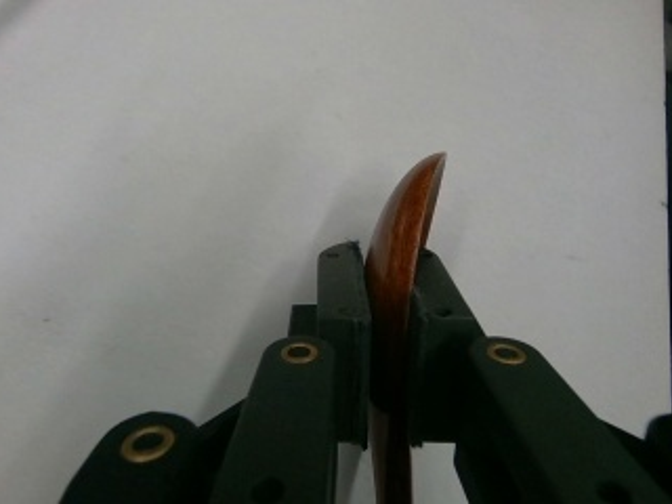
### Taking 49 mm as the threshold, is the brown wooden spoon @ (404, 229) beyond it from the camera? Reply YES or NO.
YES

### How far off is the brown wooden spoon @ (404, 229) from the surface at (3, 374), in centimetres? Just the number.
10.2

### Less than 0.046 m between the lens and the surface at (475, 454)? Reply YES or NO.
NO

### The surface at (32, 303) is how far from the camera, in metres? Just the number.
0.117

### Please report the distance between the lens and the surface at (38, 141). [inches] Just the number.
5.4

